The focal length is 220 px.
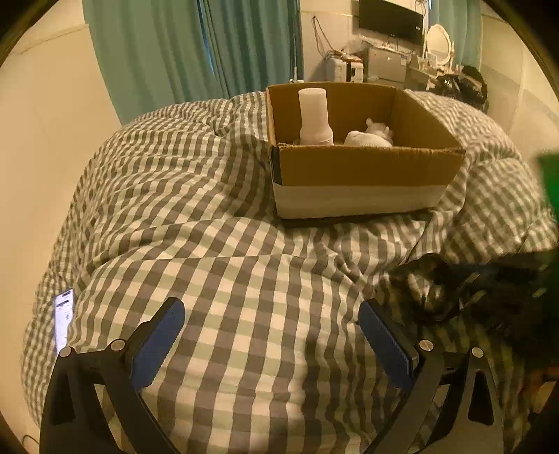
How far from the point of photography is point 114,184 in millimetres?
217

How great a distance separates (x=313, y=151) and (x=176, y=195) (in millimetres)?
135

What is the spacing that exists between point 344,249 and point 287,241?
5.6 centimetres

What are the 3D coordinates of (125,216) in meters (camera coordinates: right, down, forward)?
(-0.141, -0.020, 0.173)

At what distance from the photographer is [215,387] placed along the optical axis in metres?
0.090

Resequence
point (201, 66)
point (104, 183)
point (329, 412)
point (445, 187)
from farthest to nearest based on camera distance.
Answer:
point (201, 66)
point (104, 183)
point (445, 187)
point (329, 412)

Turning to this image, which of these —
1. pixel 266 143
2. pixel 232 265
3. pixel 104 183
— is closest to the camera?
pixel 232 265

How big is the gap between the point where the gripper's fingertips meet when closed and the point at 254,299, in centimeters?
1.5

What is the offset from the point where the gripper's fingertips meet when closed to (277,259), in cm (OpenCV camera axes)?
(0.5, -1.6, 4.1)

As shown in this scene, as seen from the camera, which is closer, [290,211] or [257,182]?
[290,211]

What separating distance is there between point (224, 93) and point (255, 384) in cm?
233.1

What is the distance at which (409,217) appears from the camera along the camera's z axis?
0.224 meters

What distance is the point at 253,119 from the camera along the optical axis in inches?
14.61

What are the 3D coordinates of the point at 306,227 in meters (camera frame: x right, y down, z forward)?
(0.038, -0.010, 0.230)

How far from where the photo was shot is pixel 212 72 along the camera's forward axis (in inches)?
60.26

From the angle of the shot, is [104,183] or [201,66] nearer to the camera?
[104,183]

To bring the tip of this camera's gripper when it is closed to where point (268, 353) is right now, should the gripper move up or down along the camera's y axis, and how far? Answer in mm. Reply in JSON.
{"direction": "down", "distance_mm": 34}

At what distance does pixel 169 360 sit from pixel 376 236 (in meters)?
0.212

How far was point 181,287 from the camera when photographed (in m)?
0.127

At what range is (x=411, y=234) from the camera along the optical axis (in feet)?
0.692

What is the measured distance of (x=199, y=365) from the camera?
0.315ft

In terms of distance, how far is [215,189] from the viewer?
0.224 meters

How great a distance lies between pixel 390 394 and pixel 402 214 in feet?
0.655

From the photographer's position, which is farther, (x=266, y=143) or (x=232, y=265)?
(x=266, y=143)

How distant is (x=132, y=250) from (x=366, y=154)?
0.205 meters

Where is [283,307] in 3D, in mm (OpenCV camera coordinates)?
(8, 48, 141)

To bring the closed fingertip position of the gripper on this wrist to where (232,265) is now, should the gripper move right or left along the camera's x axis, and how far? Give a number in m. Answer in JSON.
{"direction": "left", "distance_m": 0.028}
